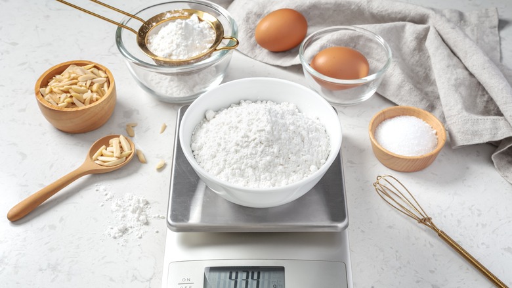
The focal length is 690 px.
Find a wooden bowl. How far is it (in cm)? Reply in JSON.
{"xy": [77, 114], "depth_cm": 66.6}
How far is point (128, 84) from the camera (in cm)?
75.8
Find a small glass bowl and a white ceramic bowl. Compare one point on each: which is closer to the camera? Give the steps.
Small glass bowl: at (356, 43), depth ≈ 76.8 cm
White ceramic bowl: at (255, 95), depth ≈ 65.2 cm
Compare the depths: 65.2 < 76.8
Closer: white ceramic bowl
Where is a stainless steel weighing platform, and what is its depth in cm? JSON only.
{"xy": [244, 219], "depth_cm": 59.2}
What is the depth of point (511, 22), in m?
0.83
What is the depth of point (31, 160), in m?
0.68
